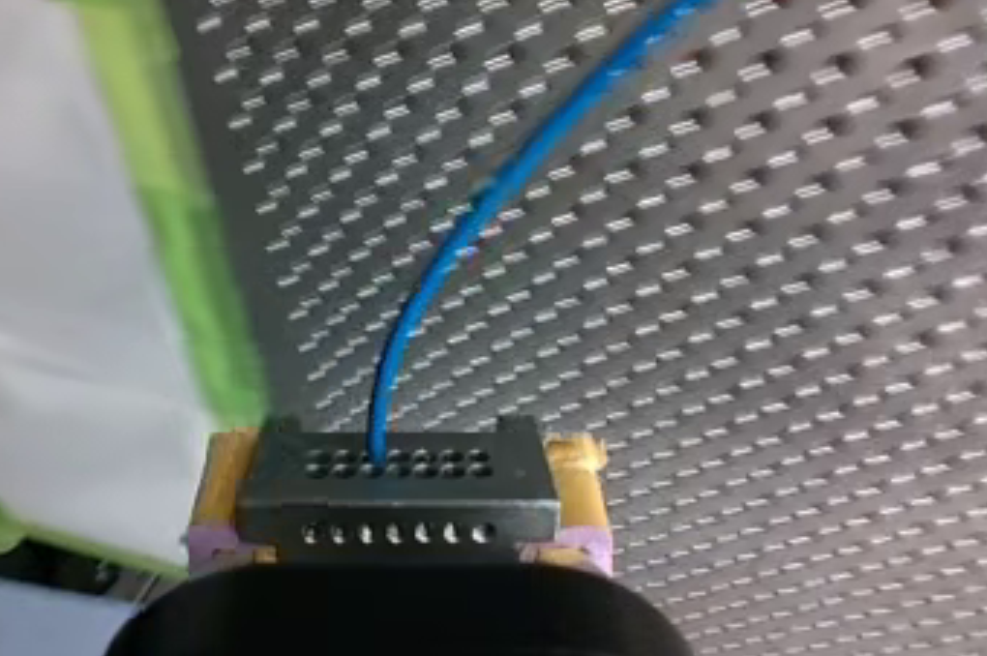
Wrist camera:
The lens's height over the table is two hundred seventy-one millimetres.
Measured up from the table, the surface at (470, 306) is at zero millimetres.
